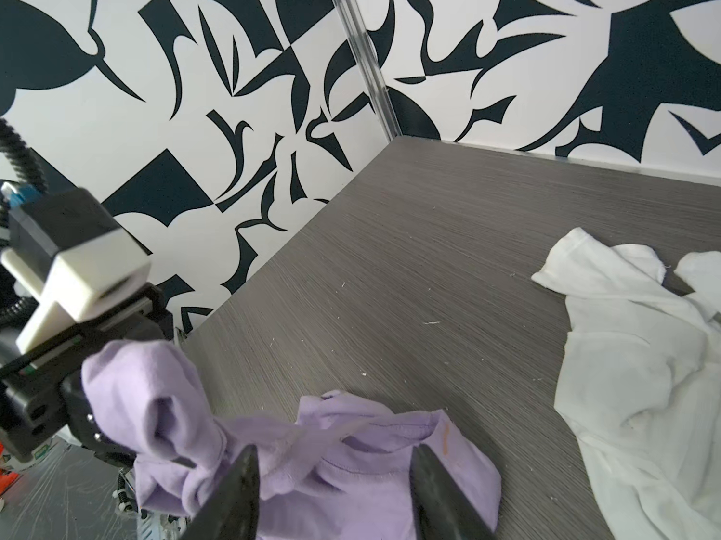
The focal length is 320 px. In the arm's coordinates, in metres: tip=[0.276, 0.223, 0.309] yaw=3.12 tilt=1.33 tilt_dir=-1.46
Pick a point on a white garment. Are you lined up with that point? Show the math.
White garment: pixel (687, 400)
Where the gripper would land, going straight down: below the image
Gap right in the image ≈ 0.186 m
Gap up in the image ≈ 0.089 m
Image right, in the arm's axes = (cos(yaw), sin(yaw)) = (cos(3.12), sin(3.12)) = (-1.000, 0.022)
Image up, in the arm's axes = (-sin(yaw), cos(yaw)) = (-0.022, -1.000)
Move = gap right × image right + gap up × image up = 0.186 × (-1.000, 0.022) + 0.089 × (-0.022, -1.000) = (-0.188, -0.085) m
Target = tip + move = (0.276, 0.223) + (-0.188, -0.085) = (0.088, 0.138) m
Length of the move = √((-0.188)² + (-0.085)²) = 0.206 m
Lined up (within 0.02 m)? 0.206 ≥ 0.02, so no
